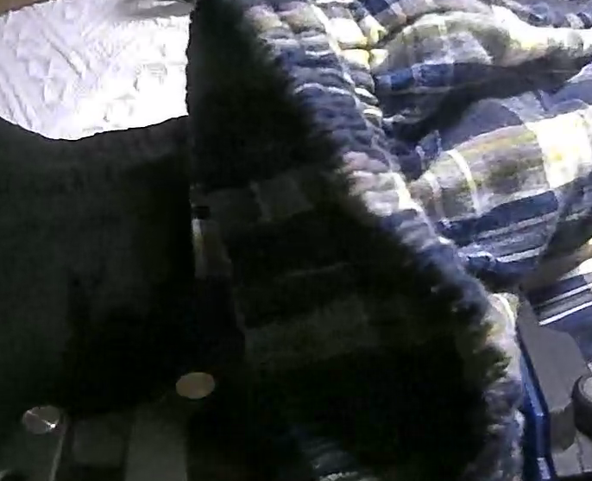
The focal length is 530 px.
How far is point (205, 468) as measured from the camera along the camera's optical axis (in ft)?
0.262

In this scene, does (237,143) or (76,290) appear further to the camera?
(76,290)

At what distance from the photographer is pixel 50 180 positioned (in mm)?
146

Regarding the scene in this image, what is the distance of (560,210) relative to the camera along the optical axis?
0.118 m

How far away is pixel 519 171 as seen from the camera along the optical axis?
0.115m

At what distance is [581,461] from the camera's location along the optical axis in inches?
2.59

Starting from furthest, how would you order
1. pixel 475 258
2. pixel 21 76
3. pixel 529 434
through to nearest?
pixel 21 76 → pixel 475 258 → pixel 529 434

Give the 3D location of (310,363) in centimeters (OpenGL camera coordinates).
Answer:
(0.2, -2.0, -8.4)

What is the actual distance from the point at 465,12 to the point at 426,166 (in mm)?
40

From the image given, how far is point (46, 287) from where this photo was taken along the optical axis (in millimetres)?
129

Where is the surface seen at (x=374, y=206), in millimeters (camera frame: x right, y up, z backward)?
(11, 5, -74)

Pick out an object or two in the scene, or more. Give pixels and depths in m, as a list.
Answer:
- waistband (357, 142): 0.077 m

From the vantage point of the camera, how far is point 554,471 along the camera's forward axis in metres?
0.065

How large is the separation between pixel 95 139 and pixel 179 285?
0.208 ft

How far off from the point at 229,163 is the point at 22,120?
0.133 meters

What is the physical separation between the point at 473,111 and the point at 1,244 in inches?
5.13

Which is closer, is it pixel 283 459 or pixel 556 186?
pixel 283 459

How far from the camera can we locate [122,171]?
149 millimetres
